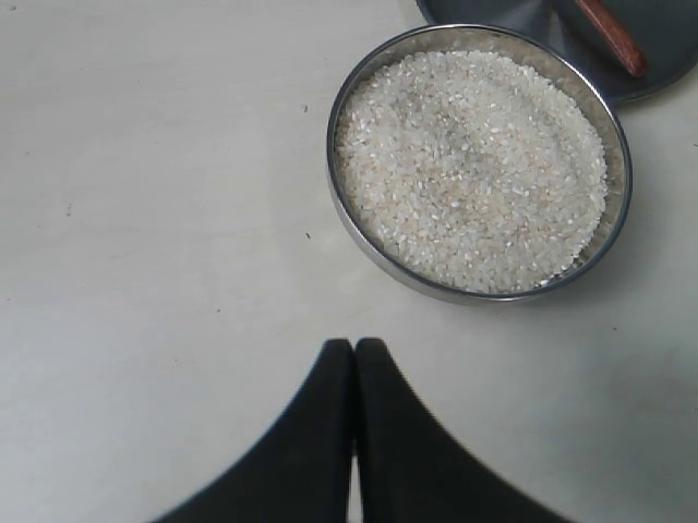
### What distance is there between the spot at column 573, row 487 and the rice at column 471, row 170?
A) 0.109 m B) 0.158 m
B

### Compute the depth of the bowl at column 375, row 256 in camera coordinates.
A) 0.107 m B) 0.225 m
B

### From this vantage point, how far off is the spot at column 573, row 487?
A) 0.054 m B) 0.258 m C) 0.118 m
B

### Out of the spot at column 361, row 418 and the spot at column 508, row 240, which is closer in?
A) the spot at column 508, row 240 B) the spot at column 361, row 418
B

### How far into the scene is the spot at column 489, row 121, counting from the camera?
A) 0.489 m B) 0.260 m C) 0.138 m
B

